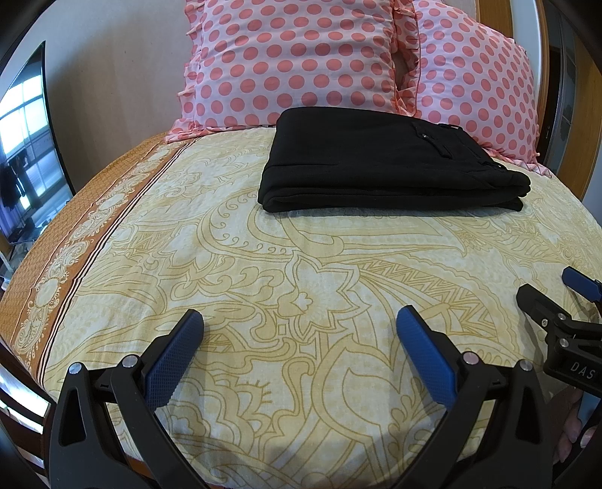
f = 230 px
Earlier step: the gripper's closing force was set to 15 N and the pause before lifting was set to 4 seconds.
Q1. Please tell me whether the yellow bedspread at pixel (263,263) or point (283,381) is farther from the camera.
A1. the yellow bedspread at pixel (263,263)

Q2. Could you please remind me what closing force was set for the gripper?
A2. The gripper's closing force was set to 15 N.

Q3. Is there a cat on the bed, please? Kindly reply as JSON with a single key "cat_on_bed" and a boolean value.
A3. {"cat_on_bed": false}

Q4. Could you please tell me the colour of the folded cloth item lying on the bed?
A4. The folded cloth item is black.

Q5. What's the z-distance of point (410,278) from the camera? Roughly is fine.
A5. 13 cm

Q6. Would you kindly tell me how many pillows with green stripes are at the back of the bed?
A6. None; the two pillows have pink polka dots.

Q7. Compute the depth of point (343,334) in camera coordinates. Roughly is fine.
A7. 11 cm

